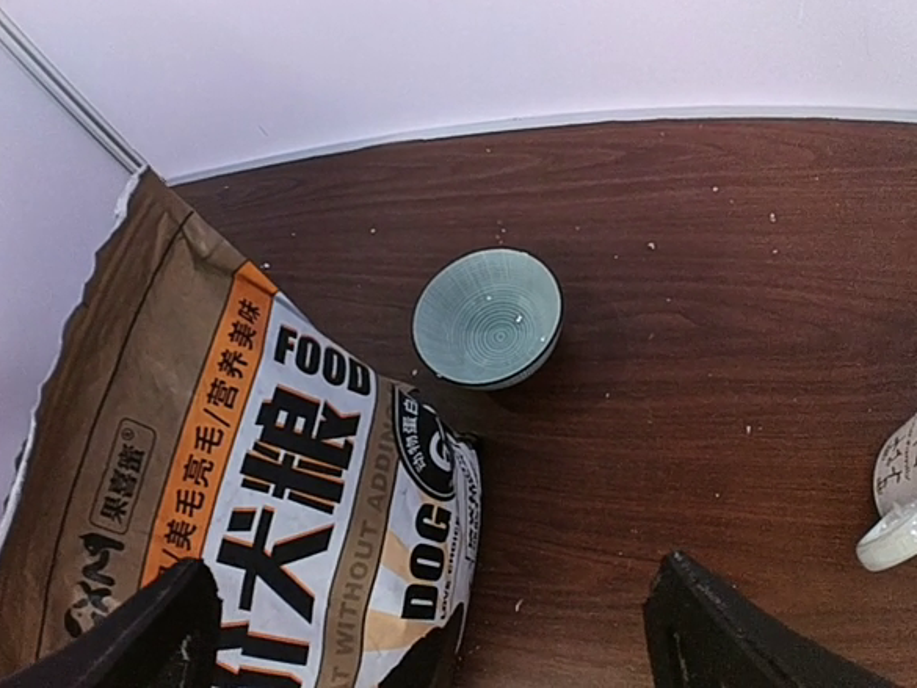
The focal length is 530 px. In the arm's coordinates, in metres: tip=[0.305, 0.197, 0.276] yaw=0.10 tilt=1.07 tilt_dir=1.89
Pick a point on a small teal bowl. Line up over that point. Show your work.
Small teal bowl: at (486, 320)
Spot straight below the gripper: (588, 614)
Gap right in the picture: about -0.046 m
Gap up in the picture: about 0.224 m
Picture right, in the arm's axes = (cos(yaw), sin(yaw)) = (cos(0.10), sin(0.10)) = (0.995, 0.100)
Picture up, in the arm's axes = (-sin(yaw), cos(yaw)) = (-0.100, 0.995)
Move = gap right * picture right + gap up * picture up = -0.046 * (0.995, 0.100) + 0.224 * (-0.100, 0.995) = (-0.068, 0.218) m
New position = tip + move = (0.305, 0.197) + (-0.068, 0.218) = (0.237, 0.415) m
Length of the move = sqrt((-0.068)^2 + 0.218^2) = 0.228 m
Lined up already (within 0.02 m)? 0.228 >= 0.02, so no
